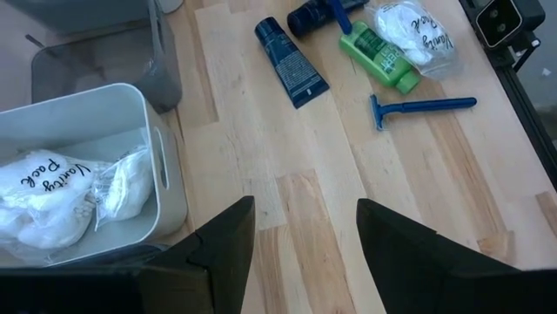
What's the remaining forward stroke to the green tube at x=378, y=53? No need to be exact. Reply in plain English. Around 23 cm to go.
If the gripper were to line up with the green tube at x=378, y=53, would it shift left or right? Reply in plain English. right
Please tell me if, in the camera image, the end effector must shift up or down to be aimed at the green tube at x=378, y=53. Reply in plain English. It has to go up to point at the green tube at x=378, y=53.
